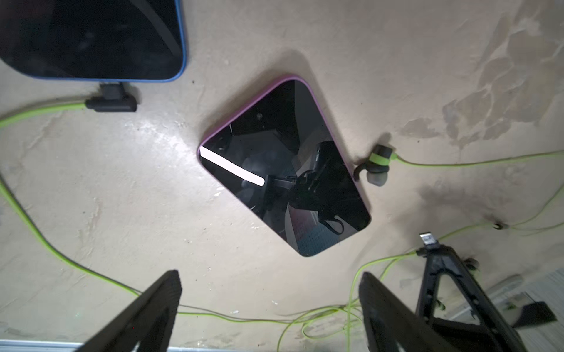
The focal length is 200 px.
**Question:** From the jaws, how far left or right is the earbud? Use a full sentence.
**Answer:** The side-to-side move that centers the gripper on the earbud is 74 millimeters to the right.

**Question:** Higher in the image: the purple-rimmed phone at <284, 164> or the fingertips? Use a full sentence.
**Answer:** In the image, the purple-rimmed phone at <284, 164> appears higher than the fingertips.

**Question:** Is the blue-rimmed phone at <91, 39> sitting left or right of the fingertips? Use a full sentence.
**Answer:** The blue-rimmed phone at <91, 39> is positioned to the gripper's left.

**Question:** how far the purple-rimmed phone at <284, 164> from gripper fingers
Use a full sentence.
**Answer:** The gap between the jaw tips and the purple-rimmed phone at <284, 164> is about 63 millimeters.

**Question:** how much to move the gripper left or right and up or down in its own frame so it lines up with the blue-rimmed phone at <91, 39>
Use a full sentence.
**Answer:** It's 72 millimeters to the left and 97 millimeters up in the gripper's frame.

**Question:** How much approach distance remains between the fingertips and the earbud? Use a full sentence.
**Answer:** In the pointing direction, the distance still to close between the jaws and the earbud is 62 millimeters.

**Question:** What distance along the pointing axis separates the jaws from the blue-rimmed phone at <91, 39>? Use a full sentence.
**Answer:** The along-axis distance from the fingertips to the blue-rimmed phone at <91, 39> works out to 29 millimeters.

